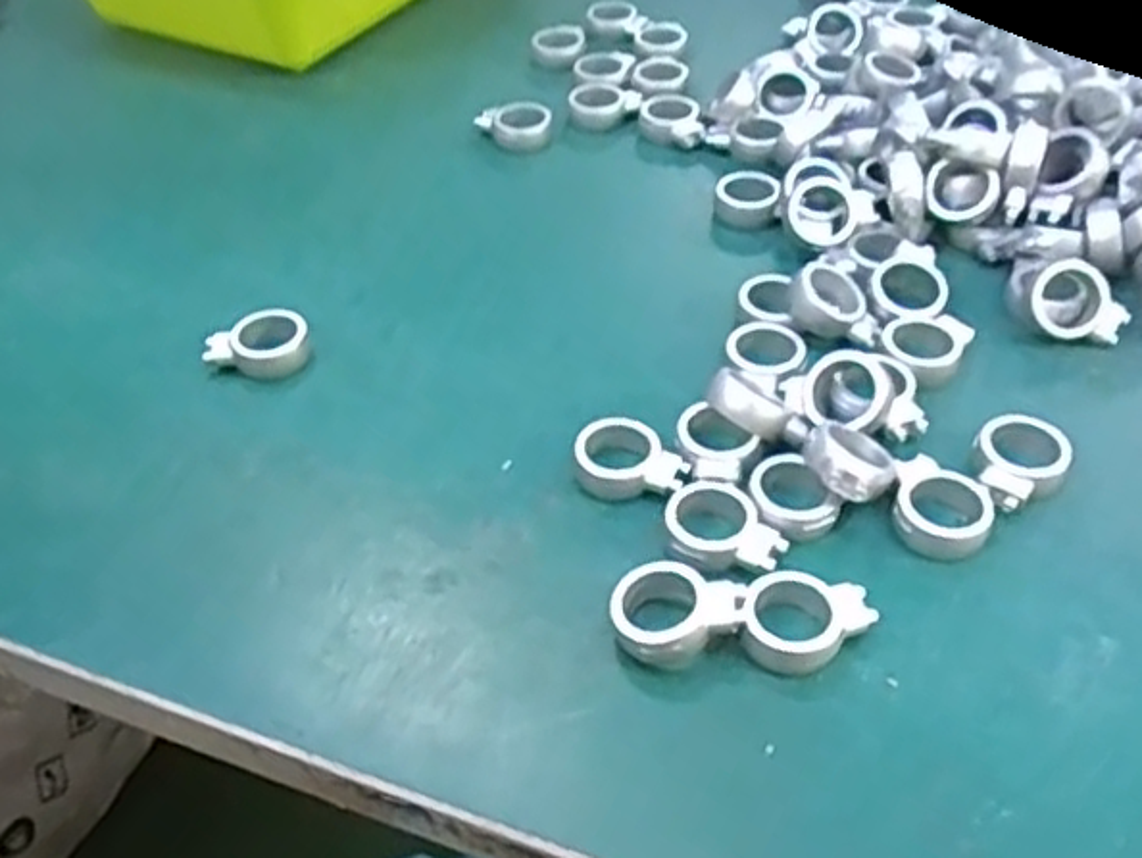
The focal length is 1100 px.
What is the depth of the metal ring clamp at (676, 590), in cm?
28.1
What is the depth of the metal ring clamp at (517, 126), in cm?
47.6
